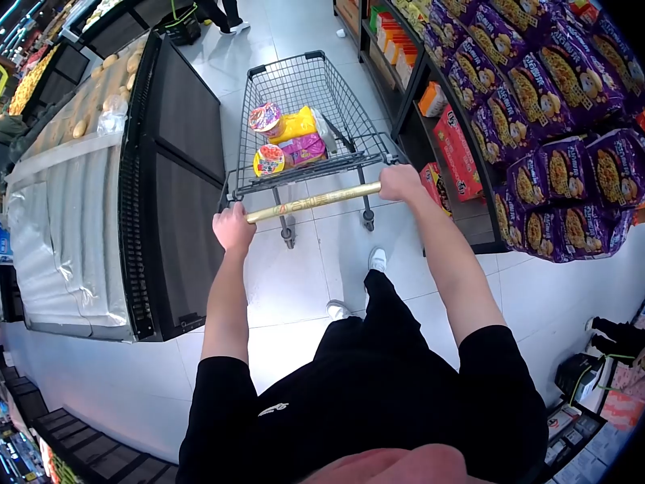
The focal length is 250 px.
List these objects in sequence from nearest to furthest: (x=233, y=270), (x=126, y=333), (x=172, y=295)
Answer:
(x=233, y=270) → (x=126, y=333) → (x=172, y=295)

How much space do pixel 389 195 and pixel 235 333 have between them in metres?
0.410

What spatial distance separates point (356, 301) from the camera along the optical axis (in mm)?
1443

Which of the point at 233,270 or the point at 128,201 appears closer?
the point at 233,270

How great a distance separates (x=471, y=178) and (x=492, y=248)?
0.302m

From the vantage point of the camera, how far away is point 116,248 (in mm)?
637

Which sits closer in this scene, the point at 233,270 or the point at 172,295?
the point at 233,270

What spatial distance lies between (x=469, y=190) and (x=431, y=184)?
0.297 metres

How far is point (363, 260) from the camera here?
1.474 metres

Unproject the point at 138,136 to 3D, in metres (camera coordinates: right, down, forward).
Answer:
(-0.715, -0.422, 0.702)

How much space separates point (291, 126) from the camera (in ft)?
3.049

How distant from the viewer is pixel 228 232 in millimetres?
542

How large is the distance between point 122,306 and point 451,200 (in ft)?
4.355

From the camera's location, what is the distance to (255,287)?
4.935ft

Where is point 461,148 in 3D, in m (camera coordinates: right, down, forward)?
(0.544, -0.358, 0.798)

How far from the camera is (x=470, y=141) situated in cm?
66.7

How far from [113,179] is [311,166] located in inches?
29.47

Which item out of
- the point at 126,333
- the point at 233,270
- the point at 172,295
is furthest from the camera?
the point at 172,295

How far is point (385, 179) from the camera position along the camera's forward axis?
1.746ft

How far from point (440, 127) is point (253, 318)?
143.3 cm

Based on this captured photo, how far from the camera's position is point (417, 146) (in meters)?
1.195

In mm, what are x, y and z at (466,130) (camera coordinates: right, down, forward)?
(493, -372, 671)
